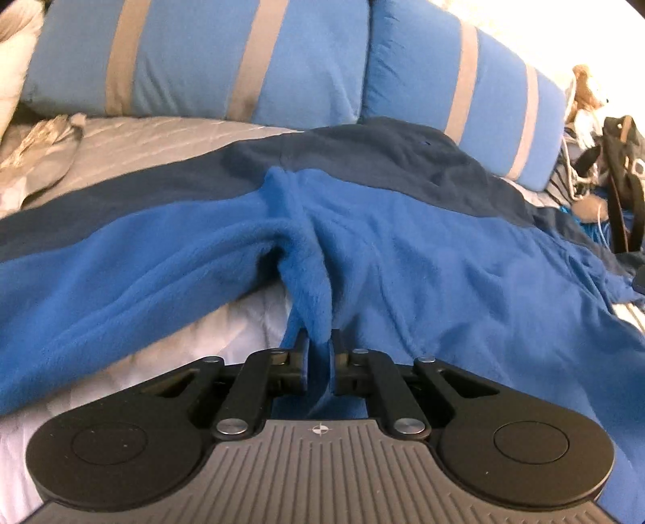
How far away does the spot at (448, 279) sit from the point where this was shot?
Close to 8.4 inches.
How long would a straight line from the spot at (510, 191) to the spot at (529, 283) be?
They're about 10.2 inches apart.
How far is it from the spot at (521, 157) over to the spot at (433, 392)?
About 27.2 inches apart.
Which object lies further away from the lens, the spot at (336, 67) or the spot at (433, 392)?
The spot at (336, 67) is deeper.
